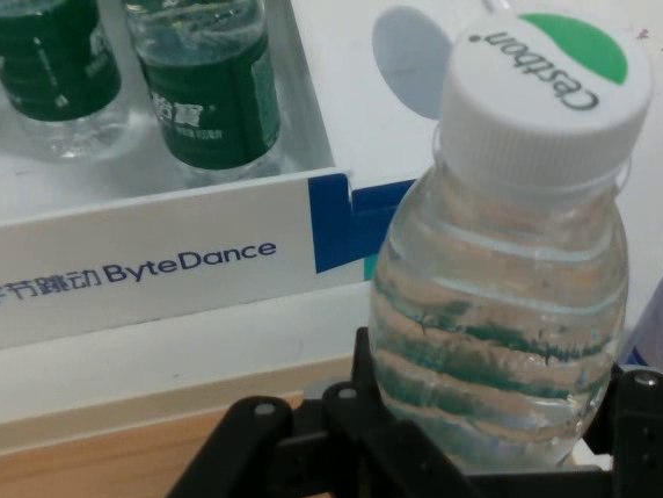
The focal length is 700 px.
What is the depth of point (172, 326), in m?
0.336
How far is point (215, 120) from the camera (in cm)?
32.6
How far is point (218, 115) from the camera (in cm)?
32.4
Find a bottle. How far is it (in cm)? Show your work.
Position in the image: (46, 47)
Opposite edges: (5, 88), (111, 52)
Apparent size = √((111 − 5)² + (88 − 52)²) = 112 px
True size ≈ 5.6 cm
Distance from the camera = focal length × true size / apparent size = 700 × 5.6 / 112 = 35.0 cm
